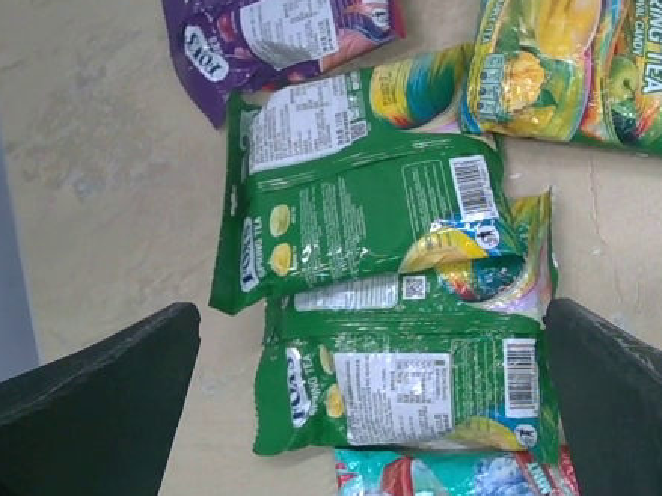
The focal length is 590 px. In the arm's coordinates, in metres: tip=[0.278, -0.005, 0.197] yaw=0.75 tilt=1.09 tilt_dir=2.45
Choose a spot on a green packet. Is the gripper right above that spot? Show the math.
Green packet: pixel (647, 47)
Going straight down, the gripper lands at: (454, 336)
Error right in the image: about 0.102 m
Error up in the image: about 0.142 m
Image right, in the arm's axes = (cos(yaw), sin(yaw)) = (cos(0.75), sin(0.75)) = (0.732, 0.682)
Image up, in the arm's axes = (-sin(yaw), cos(yaw)) = (-0.682, 0.732)
Move = error right * image right + error up * image up = 0.102 * (0.732, 0.682) + 0.142 * (-0.682, 0.732) = (-0.022, 0.174) m
Target = tip + move = (0.278, -0.005) + (-0.022, 0.174) = (0.256, 0.169) m
Length of the move = sqrt((-0.022)^2 + 0.174^2) = 0.175 m
Lined up (within 0.02 m)? 0.175 >= 0.02, so no
